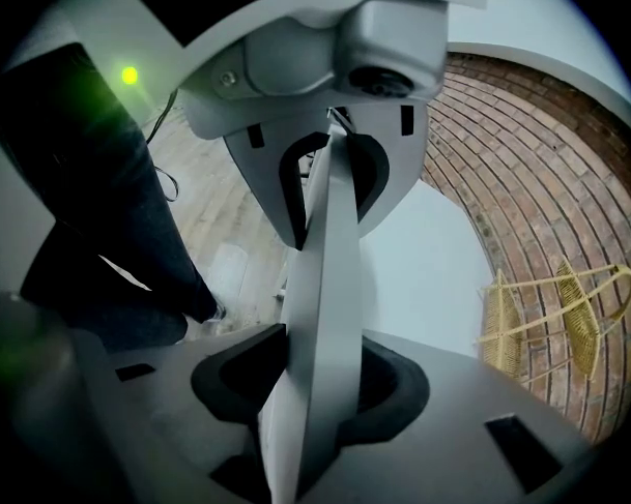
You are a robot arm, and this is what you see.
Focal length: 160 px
How much farther than point (260, 150) is point (391, 318) from the camera? Tell me briefly. 107 millimetres more distance.
How much farther than point (435, 248) is point (267, 297) from the camera? Answer in a sentence. Point (267, 297) is farther by 560 millimetres.
What distance separates point (232, 196) from the camera? Tell me briefly. Looks like 1033 millimetres.
Say how far point (260, 150) is from point (439, 296). Tell me briefly. Roughly 295 millimetres in a straight line.
Measure how far point (435, 248) and point (391, 318) are from each other. Answer in a sentence. I get 194 millimetres.
Next, the distance between point (232, 196) and point (436, 144). Tell me briefly. Estimated: 1335 millimetres.
Does the camera see point (436, 144) at a greater distance than point (439, 296)? yes
